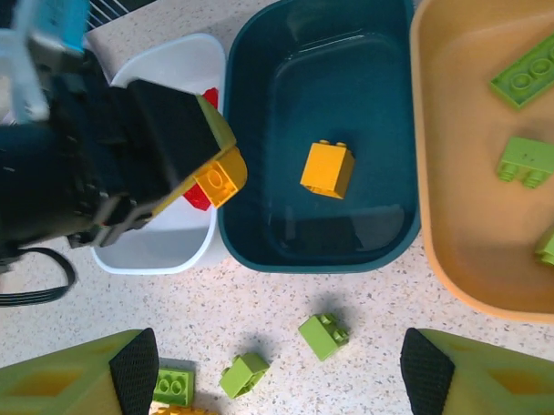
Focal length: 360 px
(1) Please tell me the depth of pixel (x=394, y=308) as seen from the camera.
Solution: 29.0cm
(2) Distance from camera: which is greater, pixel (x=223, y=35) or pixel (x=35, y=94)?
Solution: pixel (x=223, y=35)
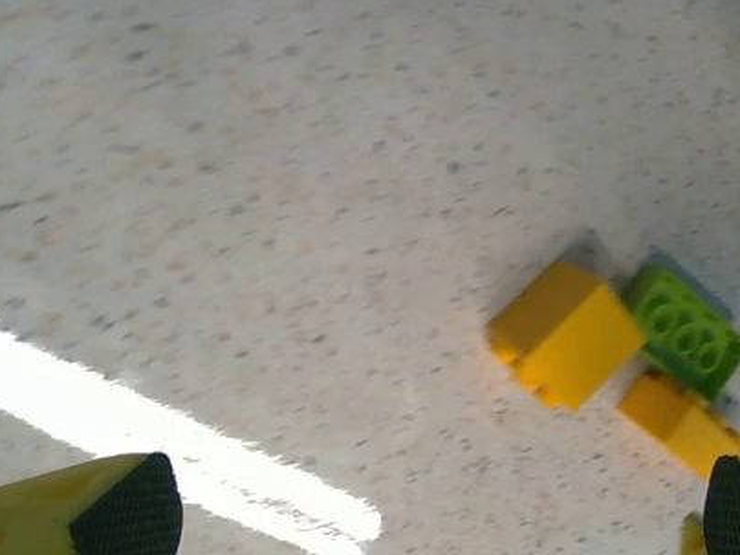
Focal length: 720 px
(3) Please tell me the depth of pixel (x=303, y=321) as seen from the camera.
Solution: 24.3cm
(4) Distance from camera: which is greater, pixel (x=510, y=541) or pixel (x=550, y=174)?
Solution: pixel (x=510, y=541)
